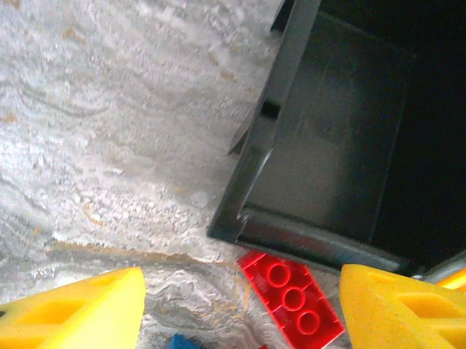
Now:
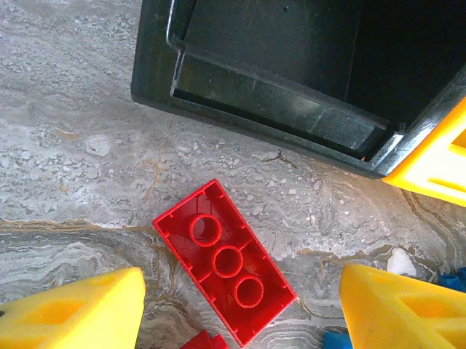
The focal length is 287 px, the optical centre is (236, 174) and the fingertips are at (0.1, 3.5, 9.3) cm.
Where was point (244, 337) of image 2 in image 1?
out of view
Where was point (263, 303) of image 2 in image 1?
[318, 332]
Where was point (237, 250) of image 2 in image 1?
[300, 290]
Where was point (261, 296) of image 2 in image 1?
[317, 326]
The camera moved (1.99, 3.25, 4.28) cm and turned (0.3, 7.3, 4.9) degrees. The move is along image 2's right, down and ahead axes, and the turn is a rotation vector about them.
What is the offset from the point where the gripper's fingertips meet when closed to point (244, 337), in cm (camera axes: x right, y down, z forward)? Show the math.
Match in image 1: out of view, so can't triangulate
Estimated depth ≈ 11.7 cm
Right of the camera = (x - centre x) · depth / focal length = (244 - 236) · 11.7 / 287 = 0.3 cm
Down from the camera = (y - centre y) · depth / focal length = (337 - 174) · 11.7 / 287 = 6.6 cm
Offset = (right, down, depth) - fingertips = (0.3, 6.6, 11.7) - (0.1, 3.5, 9.3) = (0.2, 3.1, 2.4) cm
Between the fingers? no
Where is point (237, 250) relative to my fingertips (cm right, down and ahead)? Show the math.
Match in image 1: (300, 290)
Lens distortion: small
Without the rotation = (300, 290) rotated by (-0.3, -7.3, -4.9) degrees = (272, 285)
Parallax in x = 272 - 237 = 35 px
Pixels from centre = 272 - 236 = 36 px
Depth = (focal length · move right - pixels from centre · move ahead) / parallax = (287 · 1.99 - 36 · 4.28) / 35 = (571.13 - 154.08) / 35 = 417.05 / 35 = 11.9 cm
Right of the camera = (x - centre x) · depth / focal length = (237 - 236) · 11.9 / 287 = 0.0 cm
Down from the camera = (y - centre y) · depth / focal length = (250 - 174) · 11.9 / 287 = 3.2 cm
Offset = (right, down, depth) - fingertips = (0.0, 3.2, 11.9) - (0.1, 3.5, 9.3) = (-0.1, -0.3, 2.6) cm
Between the fingers? no
